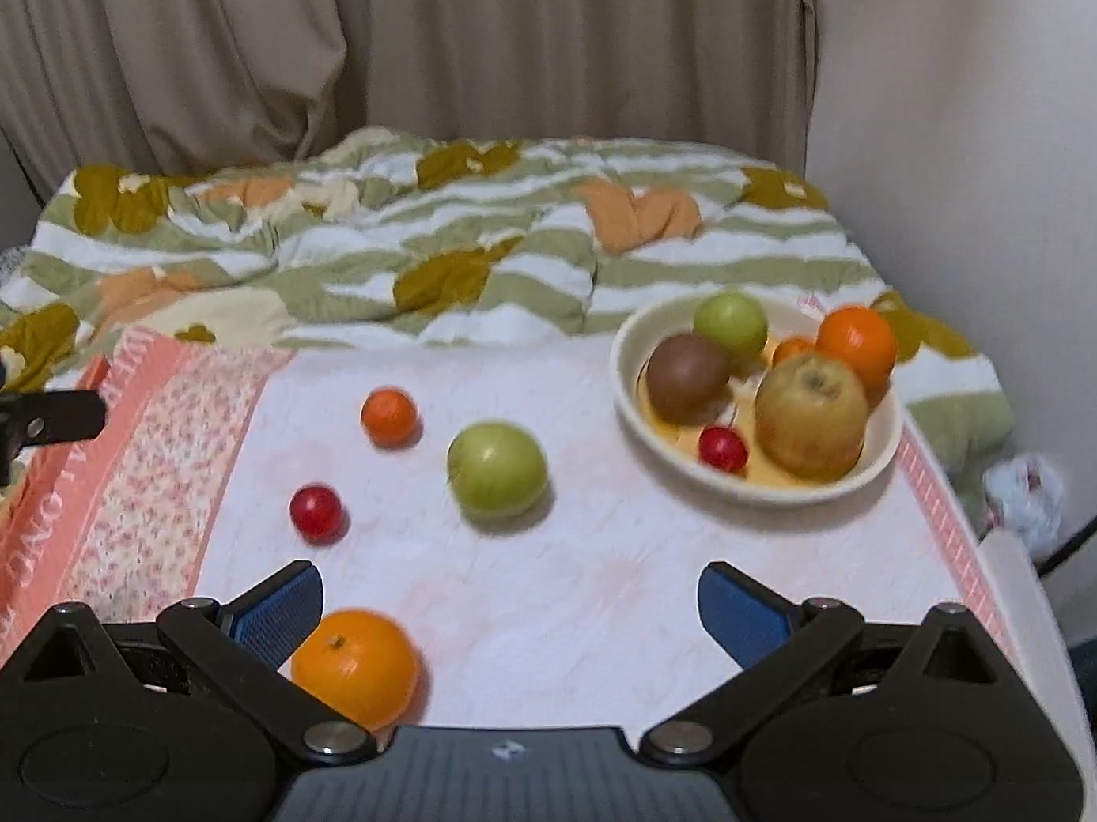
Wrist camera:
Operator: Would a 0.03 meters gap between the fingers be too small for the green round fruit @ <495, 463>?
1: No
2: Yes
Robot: 2
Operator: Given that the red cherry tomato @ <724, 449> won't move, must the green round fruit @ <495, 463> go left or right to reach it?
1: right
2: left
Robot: 1
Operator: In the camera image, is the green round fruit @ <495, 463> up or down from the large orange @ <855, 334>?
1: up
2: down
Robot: 2
